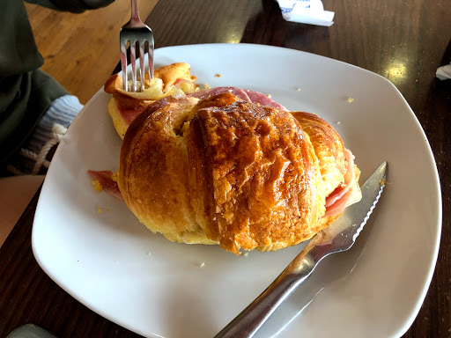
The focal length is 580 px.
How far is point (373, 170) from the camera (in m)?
0.39
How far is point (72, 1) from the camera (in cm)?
52.2
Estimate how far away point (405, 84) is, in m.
0.46
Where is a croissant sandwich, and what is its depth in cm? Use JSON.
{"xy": [225, 165], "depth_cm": 31.1}
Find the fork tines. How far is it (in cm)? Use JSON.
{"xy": [143, 47], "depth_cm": 41.9}
